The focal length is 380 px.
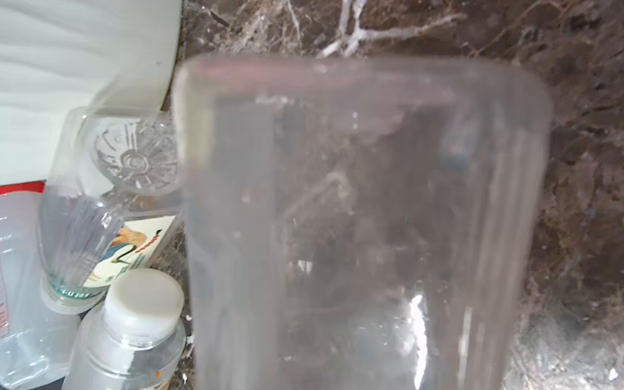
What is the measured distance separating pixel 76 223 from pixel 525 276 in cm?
20.9

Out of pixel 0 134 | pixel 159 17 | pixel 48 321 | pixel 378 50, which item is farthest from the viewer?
pixel 48 321

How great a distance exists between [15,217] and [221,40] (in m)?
0.21

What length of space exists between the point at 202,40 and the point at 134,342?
0.16 m

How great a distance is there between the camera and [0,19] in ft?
0.53

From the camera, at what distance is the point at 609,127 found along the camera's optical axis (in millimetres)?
120

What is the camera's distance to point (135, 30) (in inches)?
8.20

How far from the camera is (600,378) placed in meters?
0.13

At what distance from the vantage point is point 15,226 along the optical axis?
0.30 m

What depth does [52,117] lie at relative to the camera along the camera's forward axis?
19.9 cm

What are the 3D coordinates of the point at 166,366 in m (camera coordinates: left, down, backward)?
(0.083, 0.092, -0.228)

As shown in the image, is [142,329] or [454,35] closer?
[454,35]

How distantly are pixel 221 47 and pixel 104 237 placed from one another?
0.361 ft

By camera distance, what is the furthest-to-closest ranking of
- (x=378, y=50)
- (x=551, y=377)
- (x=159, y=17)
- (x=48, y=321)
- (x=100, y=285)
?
(x=48, y=321) → (x=100, y=285) → (x=159, y=17) → (x=378, y=50) → (x=551, y=377)

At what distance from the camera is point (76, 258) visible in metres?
0.21

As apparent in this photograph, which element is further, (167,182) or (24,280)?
(24,280)

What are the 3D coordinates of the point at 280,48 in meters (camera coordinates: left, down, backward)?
(0.015, -0.068, -0.193)

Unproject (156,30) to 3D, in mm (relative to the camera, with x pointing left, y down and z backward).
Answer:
(85, -85, -218)

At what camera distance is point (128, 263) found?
22.8 cm

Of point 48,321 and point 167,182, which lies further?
point 48,321

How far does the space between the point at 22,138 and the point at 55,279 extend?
0.258 feet

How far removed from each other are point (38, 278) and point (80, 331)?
0.09m

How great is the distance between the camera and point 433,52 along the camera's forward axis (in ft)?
0.49
